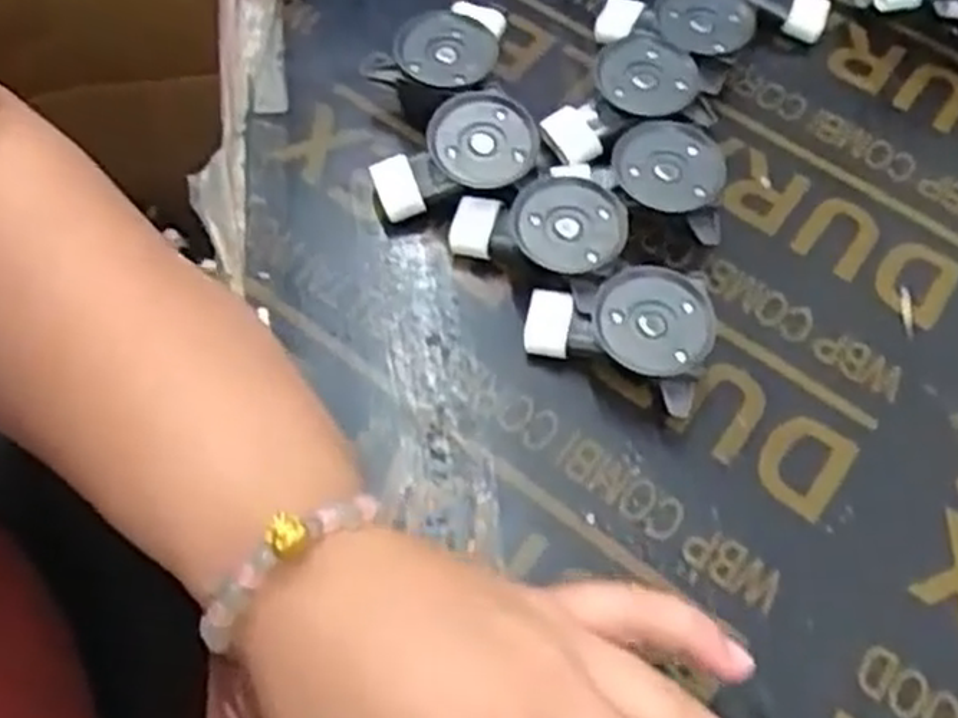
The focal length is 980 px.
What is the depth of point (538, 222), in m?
0.373
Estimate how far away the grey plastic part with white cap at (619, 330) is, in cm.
36.7
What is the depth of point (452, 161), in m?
0.381
